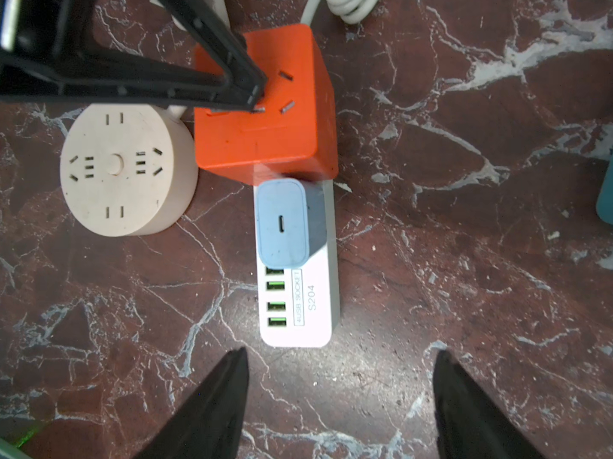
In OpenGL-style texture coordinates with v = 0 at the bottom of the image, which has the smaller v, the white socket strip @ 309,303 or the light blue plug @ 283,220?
the white socket strip
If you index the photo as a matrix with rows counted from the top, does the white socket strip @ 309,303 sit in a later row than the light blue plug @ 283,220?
yes
